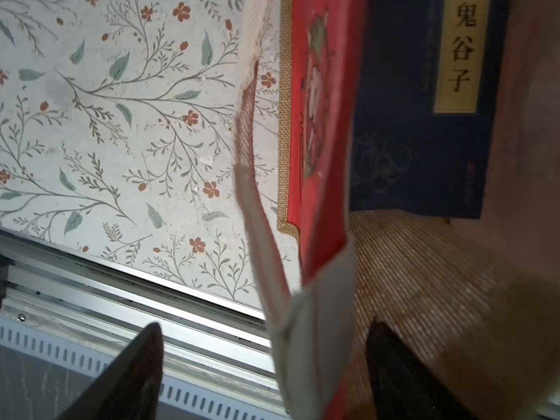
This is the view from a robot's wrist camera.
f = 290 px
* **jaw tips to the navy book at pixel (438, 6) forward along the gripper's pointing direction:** 14.5 cm
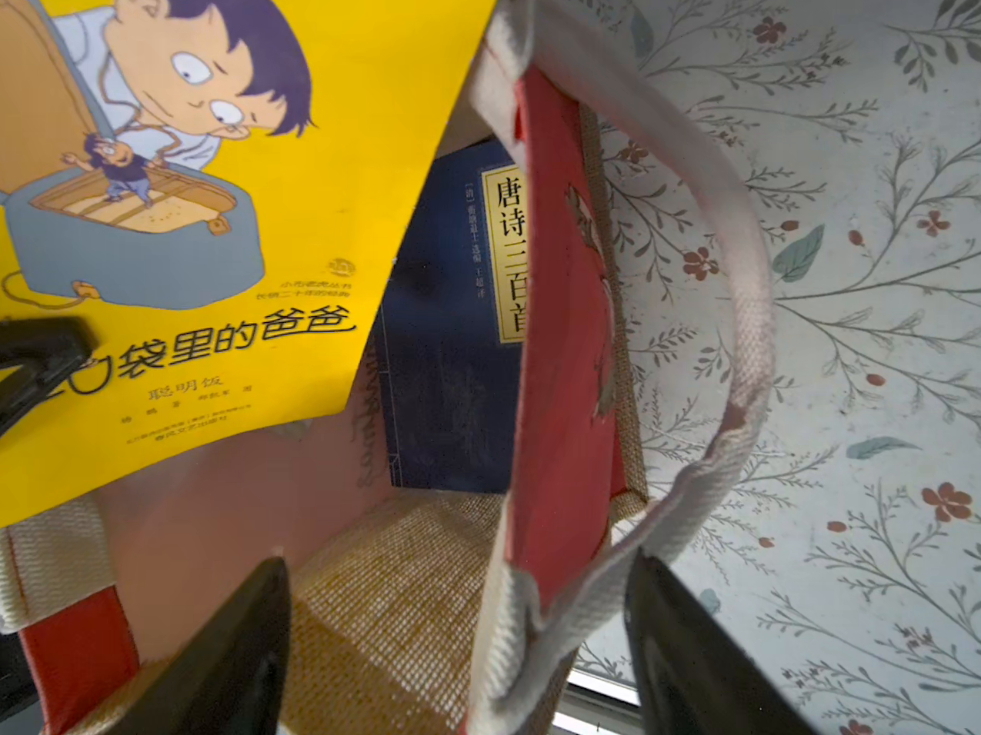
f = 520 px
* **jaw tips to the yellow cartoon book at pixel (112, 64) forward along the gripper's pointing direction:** 6.5 cm
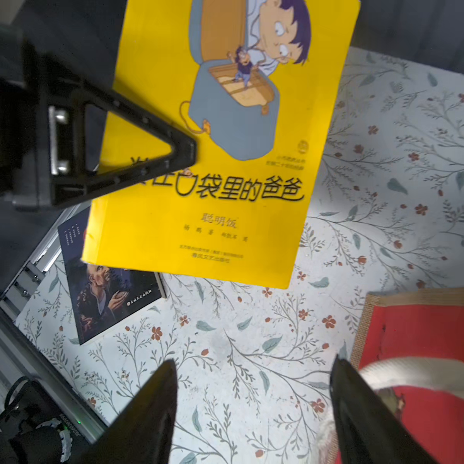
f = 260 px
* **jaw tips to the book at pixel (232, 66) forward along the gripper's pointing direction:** 11.9 cm
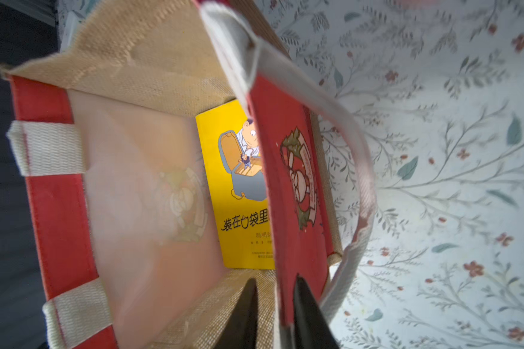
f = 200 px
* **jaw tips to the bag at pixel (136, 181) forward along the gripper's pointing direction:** 12.7 cm
